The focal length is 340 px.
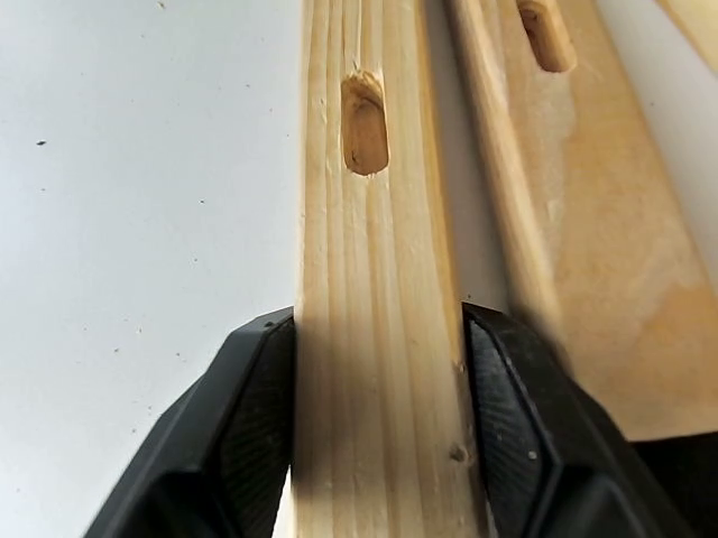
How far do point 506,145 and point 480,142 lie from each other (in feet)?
0.043

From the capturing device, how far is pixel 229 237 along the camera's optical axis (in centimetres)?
11.1

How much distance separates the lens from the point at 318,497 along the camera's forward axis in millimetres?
73

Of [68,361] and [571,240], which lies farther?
[68,361]

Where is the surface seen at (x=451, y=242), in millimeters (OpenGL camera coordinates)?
(21, 13, -87)

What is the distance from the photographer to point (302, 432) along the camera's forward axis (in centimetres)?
7.7

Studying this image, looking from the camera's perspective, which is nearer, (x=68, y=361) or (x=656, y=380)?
(x=656, y=380)

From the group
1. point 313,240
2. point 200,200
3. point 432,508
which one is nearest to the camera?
point 432,508

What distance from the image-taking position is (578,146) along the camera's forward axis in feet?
0.289

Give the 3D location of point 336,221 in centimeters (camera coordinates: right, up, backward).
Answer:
(-0.9, 1.9, -9.0)

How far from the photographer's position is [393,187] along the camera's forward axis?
91 mm

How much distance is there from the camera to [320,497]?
0.073 metres

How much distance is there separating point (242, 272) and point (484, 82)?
9.6cm

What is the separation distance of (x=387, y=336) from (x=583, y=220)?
55 mm

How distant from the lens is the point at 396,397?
76 mm

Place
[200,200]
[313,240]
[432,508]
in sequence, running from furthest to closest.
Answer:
[200,200], [313,240], [432,508]

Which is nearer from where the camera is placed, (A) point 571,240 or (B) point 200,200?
(A) point 571,240

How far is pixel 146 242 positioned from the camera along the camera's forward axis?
0.111 m

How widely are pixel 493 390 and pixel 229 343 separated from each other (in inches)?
2.16

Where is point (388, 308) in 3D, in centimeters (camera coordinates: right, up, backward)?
(0.4, -0.4, -8.2)

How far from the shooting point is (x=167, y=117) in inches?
4.87

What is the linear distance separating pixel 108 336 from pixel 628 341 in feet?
0.459

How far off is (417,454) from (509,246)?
0.060 metres
